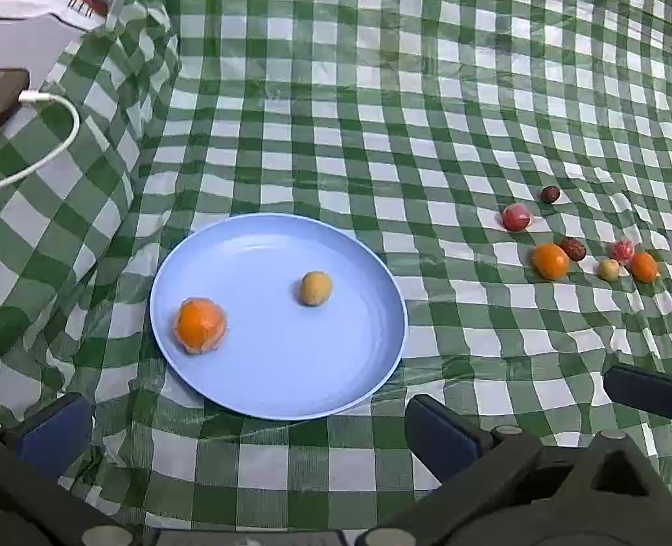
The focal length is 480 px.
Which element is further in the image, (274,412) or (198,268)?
(198,268)

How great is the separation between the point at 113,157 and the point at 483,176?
1.417ft

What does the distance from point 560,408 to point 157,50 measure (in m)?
0.565

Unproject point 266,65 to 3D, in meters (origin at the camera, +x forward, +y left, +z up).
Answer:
(0.599, 0.086, 0.277)

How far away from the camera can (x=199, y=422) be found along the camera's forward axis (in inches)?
11.84

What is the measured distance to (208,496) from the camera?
0.274 meters

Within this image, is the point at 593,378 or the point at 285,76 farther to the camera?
the point at 285,76

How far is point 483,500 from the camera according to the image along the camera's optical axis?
71mm

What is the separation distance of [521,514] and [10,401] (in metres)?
0.242

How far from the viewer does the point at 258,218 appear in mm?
424

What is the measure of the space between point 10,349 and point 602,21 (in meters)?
0.893

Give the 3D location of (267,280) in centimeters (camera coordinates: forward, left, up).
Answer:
(40.2, 5.7, -0.6)

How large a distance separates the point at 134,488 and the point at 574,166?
680 millimetres

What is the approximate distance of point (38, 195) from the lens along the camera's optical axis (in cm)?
28.5

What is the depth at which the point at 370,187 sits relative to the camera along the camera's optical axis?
0.527m

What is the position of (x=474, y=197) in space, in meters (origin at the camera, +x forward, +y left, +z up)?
(0.552, -0.165, 0.088)

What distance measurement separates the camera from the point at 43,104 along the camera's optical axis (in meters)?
0.289

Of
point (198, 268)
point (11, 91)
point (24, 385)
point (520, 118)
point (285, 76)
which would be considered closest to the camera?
point (24, 385)

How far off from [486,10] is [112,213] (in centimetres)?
60.5

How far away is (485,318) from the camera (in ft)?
1.402

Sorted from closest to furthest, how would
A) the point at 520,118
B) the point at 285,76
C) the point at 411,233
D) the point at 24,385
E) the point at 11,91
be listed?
the point at 24,385 < the point at 11,91 < the point at 411,233 < the point at 285,76 < the point at 520,118

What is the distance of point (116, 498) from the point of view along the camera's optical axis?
0.796 feet

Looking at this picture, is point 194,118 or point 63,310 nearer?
point 63,310
